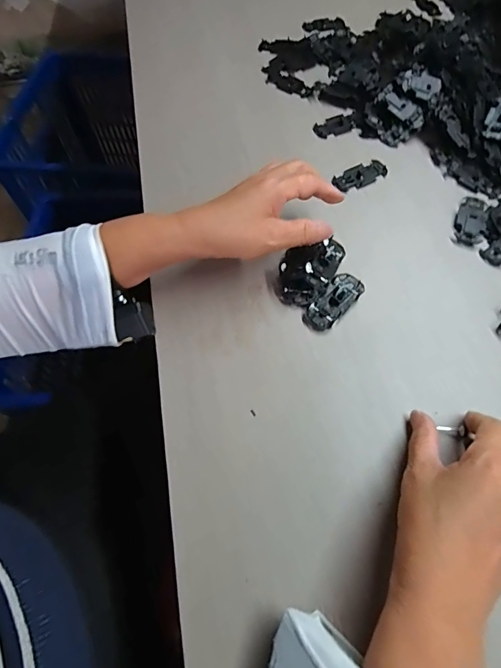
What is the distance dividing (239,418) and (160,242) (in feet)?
0.51

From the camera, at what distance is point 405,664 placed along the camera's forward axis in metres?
0.21

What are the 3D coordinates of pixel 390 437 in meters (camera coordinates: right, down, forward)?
(0.112, 0.081, 0.325)

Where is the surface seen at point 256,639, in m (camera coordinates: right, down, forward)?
(0.004, 0.194, 0.277)

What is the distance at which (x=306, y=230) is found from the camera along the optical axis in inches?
13.59

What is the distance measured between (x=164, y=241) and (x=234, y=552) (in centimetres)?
23.5

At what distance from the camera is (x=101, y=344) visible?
346 mm

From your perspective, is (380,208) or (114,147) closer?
(380,208)

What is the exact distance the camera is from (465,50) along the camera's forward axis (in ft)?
1.63

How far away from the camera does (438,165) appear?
1.491ft

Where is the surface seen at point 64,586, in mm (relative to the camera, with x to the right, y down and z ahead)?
(-145, 197, 345)

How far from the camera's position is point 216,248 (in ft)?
1.06

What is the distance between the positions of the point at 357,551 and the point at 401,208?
33.1cm

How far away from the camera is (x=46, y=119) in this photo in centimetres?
122.3

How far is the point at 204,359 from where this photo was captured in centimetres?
35.2

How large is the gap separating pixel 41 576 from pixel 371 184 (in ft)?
1.57

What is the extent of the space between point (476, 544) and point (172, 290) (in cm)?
29.7

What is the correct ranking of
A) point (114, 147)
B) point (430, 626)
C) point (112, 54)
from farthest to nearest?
point (114, 147) → point (112, 54) → point (430, 626)

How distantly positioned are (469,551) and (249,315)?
23.4cm

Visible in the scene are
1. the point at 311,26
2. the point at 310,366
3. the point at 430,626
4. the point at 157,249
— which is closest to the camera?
the point at 430,626

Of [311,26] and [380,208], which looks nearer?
[380,208]

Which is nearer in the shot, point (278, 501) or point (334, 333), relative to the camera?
point (278, 501)

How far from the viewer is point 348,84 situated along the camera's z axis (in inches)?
19.56
